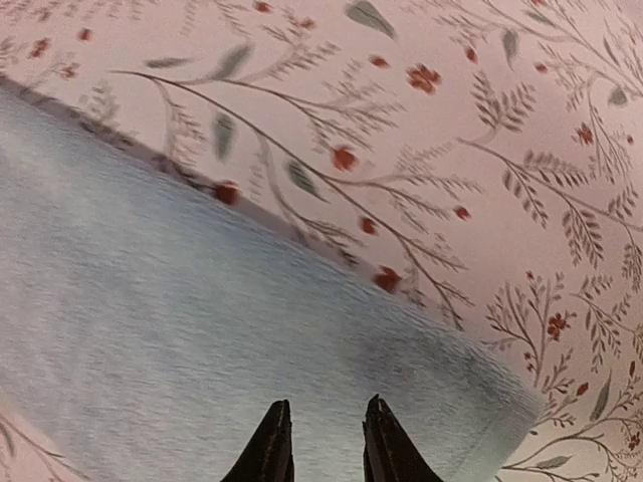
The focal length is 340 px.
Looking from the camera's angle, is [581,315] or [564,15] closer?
[581,315]

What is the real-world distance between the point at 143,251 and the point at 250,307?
0.054 m

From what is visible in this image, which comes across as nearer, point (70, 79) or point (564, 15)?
point (70, 79)

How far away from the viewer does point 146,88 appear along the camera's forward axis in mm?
144

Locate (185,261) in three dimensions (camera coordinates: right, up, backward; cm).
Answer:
(-5.8, -1.0, -13.7)

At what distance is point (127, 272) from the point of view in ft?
0.443

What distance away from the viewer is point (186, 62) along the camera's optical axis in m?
0.146

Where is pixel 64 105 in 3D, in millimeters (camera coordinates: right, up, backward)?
(-141, 73, -141)

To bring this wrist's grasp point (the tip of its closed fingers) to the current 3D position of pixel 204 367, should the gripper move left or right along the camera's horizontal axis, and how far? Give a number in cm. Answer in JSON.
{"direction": "left", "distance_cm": 5.2}

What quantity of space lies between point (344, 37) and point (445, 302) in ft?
0.447

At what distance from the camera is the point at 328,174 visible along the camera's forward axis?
0.144 meters

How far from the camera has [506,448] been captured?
0.136 meters

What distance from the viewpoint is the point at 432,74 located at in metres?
0.152

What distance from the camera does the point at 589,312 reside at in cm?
14.5

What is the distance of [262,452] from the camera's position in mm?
65

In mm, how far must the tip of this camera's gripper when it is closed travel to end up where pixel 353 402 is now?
47

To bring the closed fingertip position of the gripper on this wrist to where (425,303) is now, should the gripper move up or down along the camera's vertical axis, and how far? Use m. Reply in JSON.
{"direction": "up", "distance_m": 0.024}

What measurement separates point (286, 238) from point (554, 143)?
0.151 metres

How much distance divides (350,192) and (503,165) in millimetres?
79

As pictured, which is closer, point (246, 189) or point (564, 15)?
point (246, 189)

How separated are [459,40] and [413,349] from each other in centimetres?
16.1

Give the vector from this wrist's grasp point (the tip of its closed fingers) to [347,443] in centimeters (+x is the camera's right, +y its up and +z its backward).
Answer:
(0.9, -3.8, -3.9)

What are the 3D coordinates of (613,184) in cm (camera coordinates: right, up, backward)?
(17.5, 3.3, -15.4)

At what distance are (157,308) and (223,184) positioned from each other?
61mm

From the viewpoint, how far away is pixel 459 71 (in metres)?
0.153
